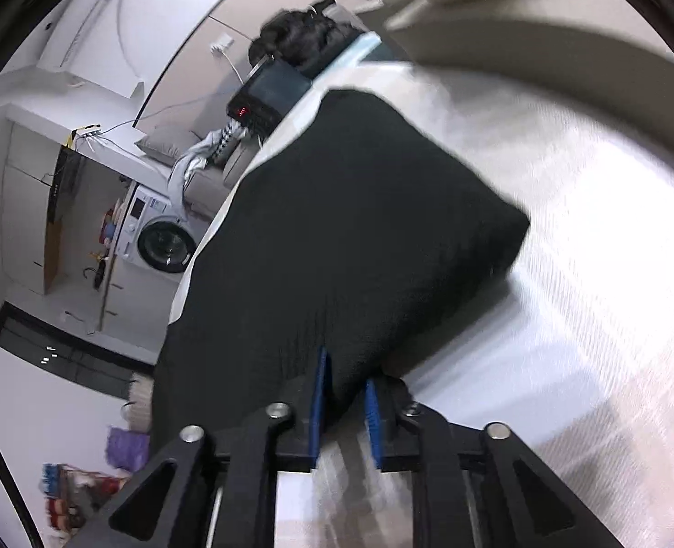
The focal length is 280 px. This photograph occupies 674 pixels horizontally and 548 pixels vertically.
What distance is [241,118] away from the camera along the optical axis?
902mm

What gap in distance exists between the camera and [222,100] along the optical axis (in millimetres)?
1991

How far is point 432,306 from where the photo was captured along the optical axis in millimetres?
102

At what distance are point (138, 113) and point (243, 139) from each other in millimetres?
1615

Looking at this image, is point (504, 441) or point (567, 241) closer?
point (504, 441)

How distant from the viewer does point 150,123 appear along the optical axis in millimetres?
1953

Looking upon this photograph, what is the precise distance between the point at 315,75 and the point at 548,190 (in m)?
1.244

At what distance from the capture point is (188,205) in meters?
1.660

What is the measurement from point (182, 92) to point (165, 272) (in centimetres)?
168.6

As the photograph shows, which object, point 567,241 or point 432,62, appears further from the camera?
point 432,62

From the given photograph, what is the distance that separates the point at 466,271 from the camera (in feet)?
0.314

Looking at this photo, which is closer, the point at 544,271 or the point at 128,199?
the point at 544,271

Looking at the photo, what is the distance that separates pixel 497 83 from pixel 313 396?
9.44 inches

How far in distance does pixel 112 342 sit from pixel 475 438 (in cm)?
394.3

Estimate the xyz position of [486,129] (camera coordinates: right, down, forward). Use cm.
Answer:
(10.0, -9.8, 15.1)

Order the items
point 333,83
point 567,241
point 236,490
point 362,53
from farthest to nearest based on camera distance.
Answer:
point 362,53 → point 333,83 → point 567,241 → point 236,490

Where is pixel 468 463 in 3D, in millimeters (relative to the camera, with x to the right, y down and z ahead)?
(38, 55, 61)

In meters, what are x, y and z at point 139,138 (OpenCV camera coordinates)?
(-1.721, -1.207, 1.801)

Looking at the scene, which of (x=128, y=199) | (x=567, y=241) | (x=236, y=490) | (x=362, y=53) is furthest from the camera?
(x=128, y=199)

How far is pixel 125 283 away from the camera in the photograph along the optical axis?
7.351ft

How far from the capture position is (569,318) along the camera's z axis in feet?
0.266

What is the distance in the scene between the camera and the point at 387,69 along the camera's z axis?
1.004 feet

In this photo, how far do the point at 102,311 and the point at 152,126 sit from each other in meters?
2.094
